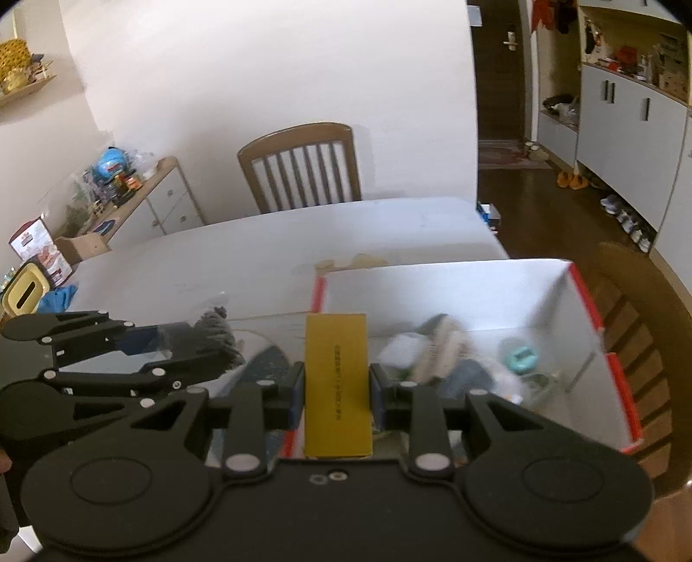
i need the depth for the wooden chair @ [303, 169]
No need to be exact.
~49 in.
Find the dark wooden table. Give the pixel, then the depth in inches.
Not found.
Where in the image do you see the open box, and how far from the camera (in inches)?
[476, 285], 13 in
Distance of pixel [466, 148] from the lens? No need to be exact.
~47 in.
